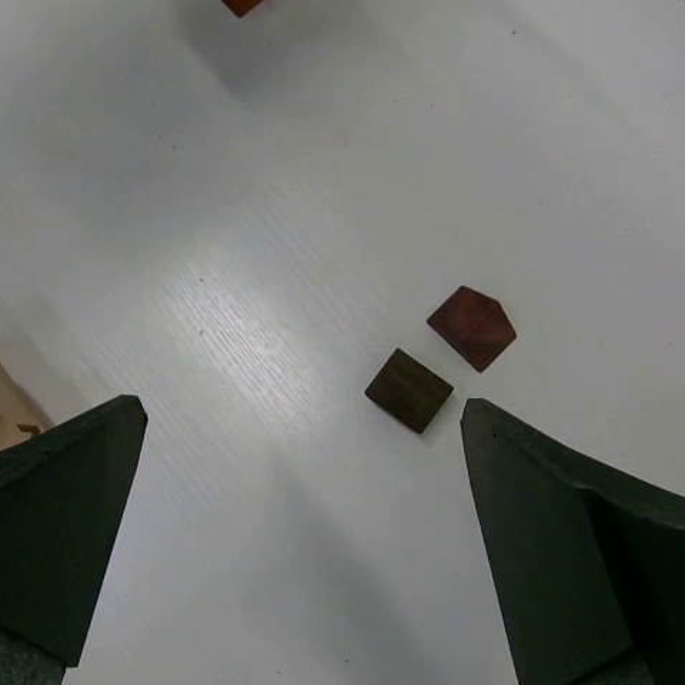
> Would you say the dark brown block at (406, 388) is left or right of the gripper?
right
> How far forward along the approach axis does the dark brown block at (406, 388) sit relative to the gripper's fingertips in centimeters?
8.2
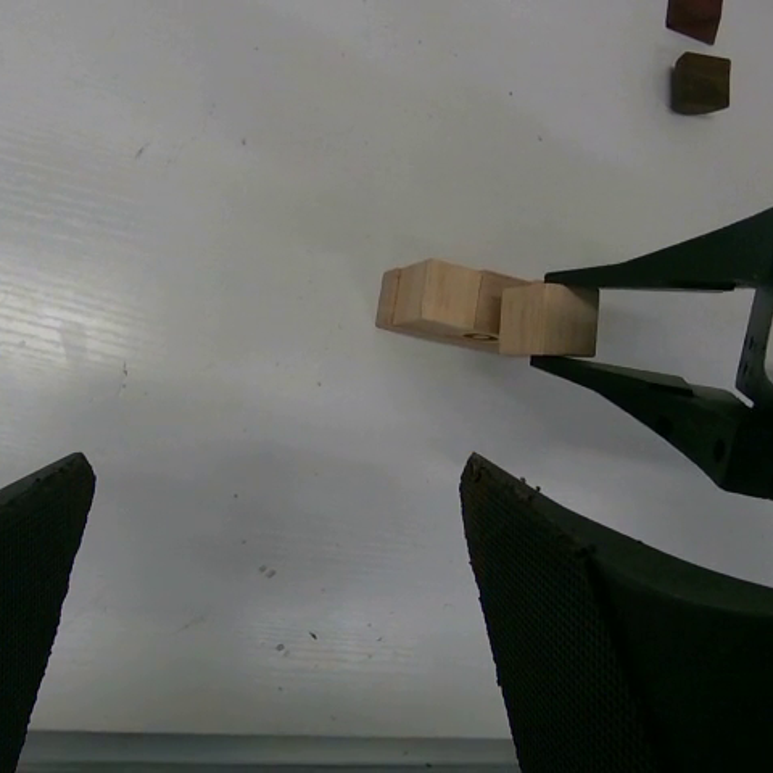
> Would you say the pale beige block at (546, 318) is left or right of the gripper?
right
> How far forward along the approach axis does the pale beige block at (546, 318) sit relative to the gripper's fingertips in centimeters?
11.1
